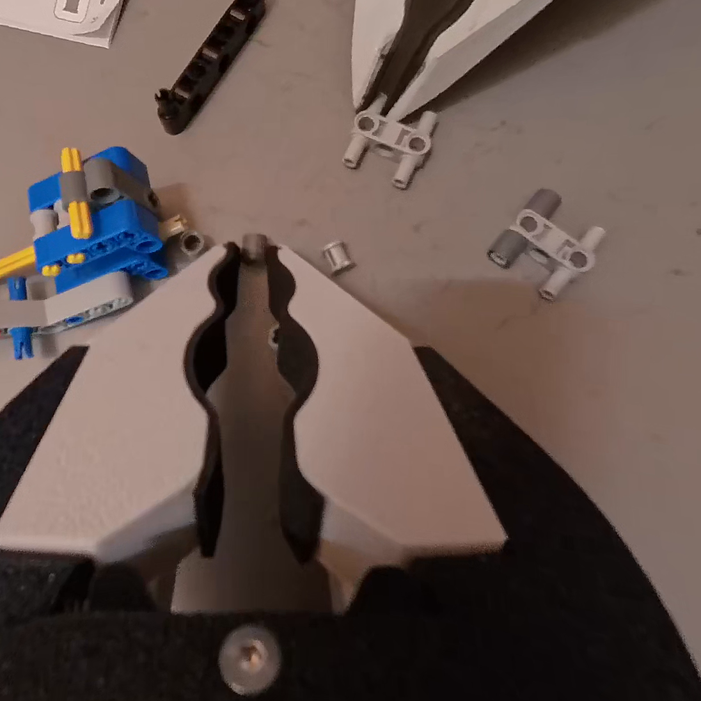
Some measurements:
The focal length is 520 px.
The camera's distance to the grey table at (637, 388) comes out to 6.3 inches.
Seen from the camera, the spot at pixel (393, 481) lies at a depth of 3.0 inches.
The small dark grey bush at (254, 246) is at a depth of 5.7 inches.
